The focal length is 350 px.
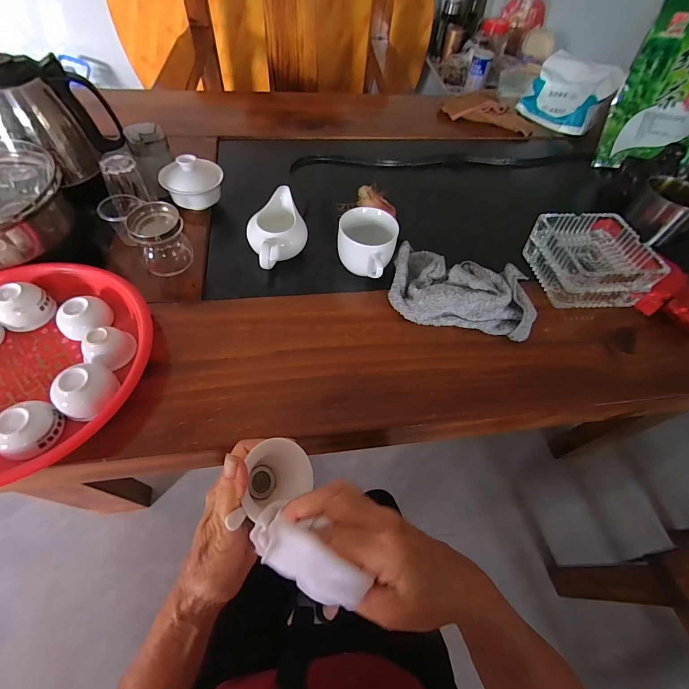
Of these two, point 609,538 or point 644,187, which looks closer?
point 644,187

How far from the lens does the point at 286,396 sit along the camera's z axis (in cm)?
37.7

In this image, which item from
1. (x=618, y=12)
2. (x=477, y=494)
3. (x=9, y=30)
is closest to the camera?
(x=477, y=494)

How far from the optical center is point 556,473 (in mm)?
1088

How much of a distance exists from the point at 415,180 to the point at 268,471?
0.552 metres

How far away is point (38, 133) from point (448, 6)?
1.464 m

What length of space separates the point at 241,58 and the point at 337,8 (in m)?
0.396

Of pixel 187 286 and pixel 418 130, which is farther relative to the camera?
pixel 418 130

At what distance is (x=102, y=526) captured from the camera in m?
0.885

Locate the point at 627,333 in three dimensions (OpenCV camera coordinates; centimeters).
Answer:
(36.7, -1.5, 45.4)

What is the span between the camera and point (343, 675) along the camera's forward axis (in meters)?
0.377

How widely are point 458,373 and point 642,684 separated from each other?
109.3cm

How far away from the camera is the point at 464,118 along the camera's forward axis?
750 mm

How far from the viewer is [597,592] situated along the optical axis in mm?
796

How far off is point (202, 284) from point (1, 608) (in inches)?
38.57

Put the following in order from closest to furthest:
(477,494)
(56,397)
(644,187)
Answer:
(56,397)
(644,187)
(477,494)

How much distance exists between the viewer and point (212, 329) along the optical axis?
41.4 cm

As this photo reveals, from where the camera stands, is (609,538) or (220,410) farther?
(609,538)

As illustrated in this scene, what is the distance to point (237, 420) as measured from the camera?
36.0 centimetres

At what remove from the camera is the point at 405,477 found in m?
0.973

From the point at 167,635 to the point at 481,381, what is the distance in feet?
1.162

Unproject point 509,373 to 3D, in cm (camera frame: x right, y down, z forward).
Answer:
(19.2, 3.4, 40.6)

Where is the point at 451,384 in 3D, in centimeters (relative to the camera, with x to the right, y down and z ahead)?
(11.9, 4.4, 38.9)
